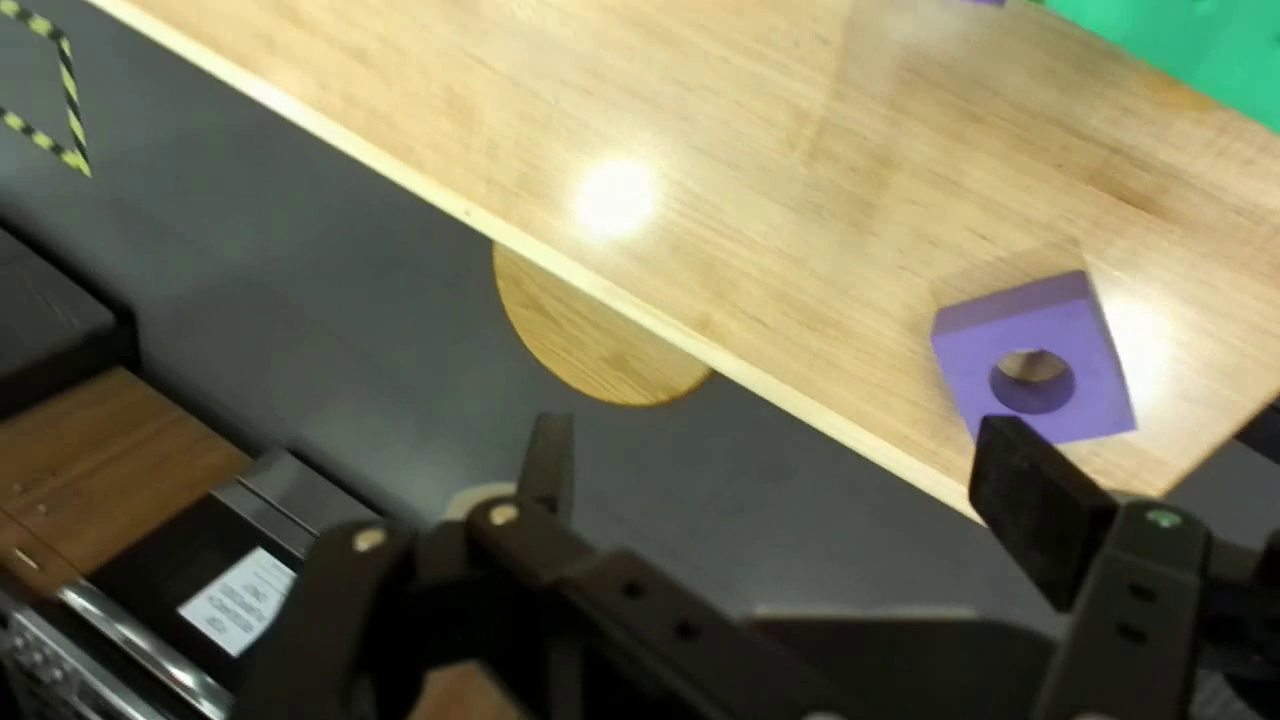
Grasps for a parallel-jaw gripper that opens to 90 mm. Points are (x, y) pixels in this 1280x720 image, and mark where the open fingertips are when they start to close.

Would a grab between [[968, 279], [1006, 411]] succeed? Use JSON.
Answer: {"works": true}

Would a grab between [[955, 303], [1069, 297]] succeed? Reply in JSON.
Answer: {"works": false, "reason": "too_narrow"}

